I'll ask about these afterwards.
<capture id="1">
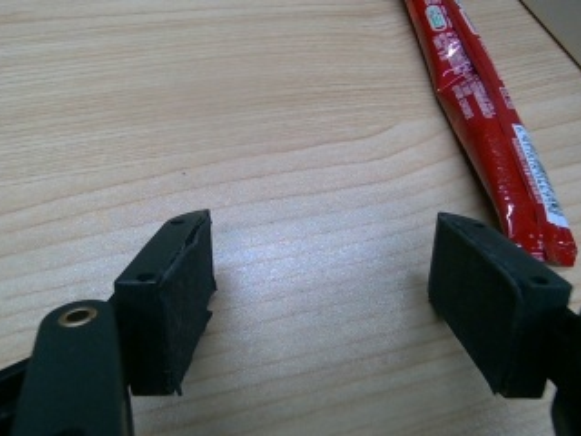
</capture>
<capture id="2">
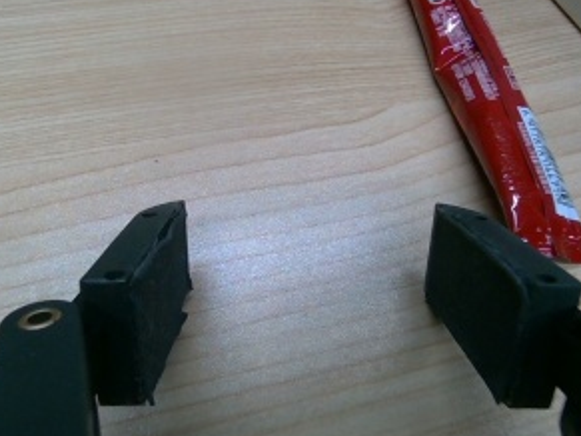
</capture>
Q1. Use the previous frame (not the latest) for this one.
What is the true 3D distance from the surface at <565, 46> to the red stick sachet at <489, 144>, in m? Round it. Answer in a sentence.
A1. The surface at <565, 46> and the red stick sachet at <489, 144> are 0.08 m apart.

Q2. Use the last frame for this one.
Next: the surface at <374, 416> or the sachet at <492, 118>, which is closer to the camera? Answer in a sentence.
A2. Of the surface at <374, 416> and the sachet at <492, 118>, the one in front from the camera's view is the surface at <374, 416>.

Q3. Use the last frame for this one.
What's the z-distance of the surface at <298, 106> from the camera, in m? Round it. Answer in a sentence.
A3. The surface at <298, 106> is at a depth of 0.14 m.

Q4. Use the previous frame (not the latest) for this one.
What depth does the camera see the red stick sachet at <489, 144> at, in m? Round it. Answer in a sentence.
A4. Relative to the camera, the red stick sachet at <489, 144> sits at a depth of 0.12 m.

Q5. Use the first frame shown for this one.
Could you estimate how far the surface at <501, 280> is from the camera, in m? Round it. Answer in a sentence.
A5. The distance from the camera to the surface at <501, 280> comes out to 0.07 m.

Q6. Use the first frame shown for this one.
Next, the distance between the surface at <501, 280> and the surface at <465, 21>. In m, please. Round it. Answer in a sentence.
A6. The actual distance between the surface at <501, 280> and the surface at <465, 21> is close to 0.12 m.

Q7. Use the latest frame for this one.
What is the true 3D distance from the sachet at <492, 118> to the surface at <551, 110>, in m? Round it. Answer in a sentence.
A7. The surface at <551, 110> lies at a distance from the sachet at <492, 118> of about 0.03 m.

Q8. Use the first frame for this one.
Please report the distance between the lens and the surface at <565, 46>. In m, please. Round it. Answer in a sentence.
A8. In camera coordinates, the surface at <565, 46> has a depth of 0.16 m.

